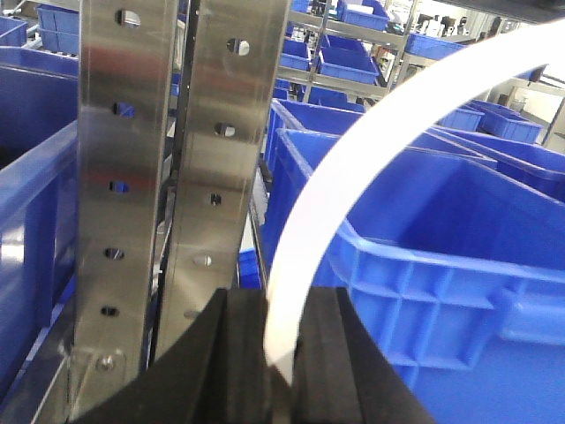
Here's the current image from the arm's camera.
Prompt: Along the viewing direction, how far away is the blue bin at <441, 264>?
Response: About 272 mm.

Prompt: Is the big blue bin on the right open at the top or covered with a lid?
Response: It is open at the top.

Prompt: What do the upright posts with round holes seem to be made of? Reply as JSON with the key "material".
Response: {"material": "metal"}

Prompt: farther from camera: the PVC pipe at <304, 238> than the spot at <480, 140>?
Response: No.

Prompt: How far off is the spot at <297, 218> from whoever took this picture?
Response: That's 111 mm.

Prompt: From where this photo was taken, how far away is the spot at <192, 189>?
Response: Somewhere near 279 mm.

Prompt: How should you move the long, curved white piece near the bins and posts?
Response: Slowly, keeping its far end clear

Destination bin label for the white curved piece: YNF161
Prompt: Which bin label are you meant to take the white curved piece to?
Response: The white curved piece should go to the bin labelled YNF161.

